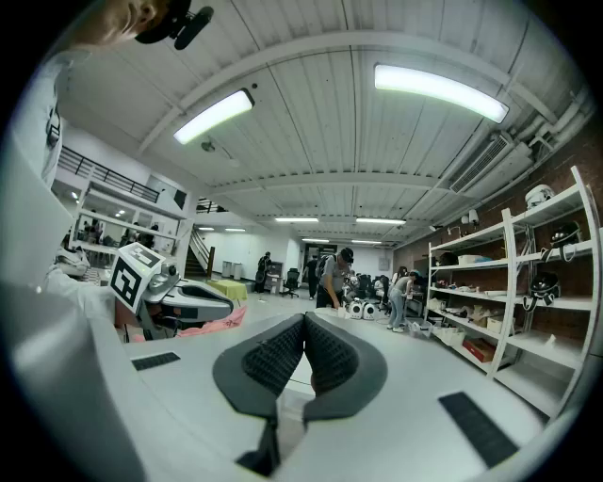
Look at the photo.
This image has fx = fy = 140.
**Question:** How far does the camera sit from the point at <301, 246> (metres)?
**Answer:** 5.687 metres

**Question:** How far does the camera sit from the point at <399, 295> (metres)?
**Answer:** 2.707 metres

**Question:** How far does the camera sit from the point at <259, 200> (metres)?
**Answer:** 3.979 metres

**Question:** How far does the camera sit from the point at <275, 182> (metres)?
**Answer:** 2.763 metres

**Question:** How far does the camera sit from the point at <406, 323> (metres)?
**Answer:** 2.607 metres

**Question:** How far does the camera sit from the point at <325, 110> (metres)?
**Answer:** 1.291 metres

